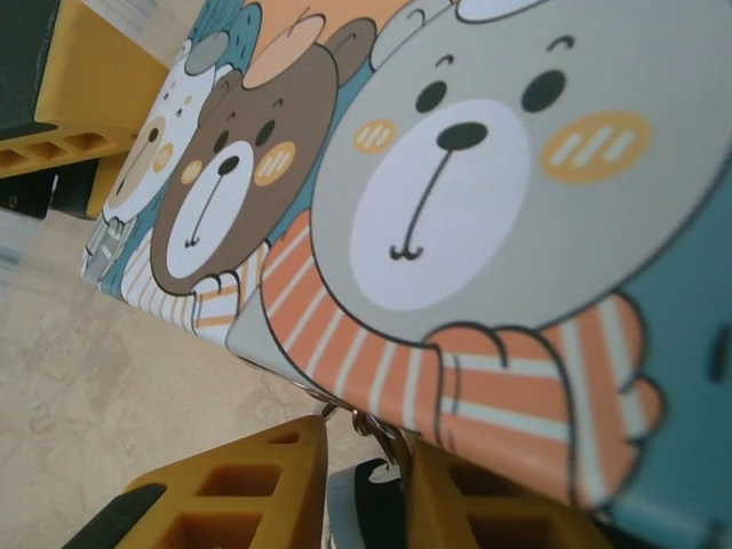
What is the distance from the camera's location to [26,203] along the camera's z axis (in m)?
0.172

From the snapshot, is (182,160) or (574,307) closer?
(574,307)

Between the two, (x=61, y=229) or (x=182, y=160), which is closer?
(x=182, y=160)

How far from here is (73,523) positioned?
21.8cm

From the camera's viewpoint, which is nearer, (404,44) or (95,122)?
(404,44)

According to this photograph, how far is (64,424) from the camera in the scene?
271mm

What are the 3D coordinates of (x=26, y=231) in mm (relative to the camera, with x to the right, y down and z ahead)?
(-463, -56, 600)

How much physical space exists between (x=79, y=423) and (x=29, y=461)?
0.223ft

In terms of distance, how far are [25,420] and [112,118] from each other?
1.012ft

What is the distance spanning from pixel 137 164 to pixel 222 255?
0.063 meters

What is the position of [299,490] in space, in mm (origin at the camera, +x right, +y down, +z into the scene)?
(-10, 31, 64)

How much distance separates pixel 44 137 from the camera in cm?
11.8

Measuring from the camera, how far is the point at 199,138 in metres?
0.088

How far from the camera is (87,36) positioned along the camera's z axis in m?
0.116

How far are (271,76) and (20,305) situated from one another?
1.765 ft

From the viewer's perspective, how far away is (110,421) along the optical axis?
0.233m

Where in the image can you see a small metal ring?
(365, 428)

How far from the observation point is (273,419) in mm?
153
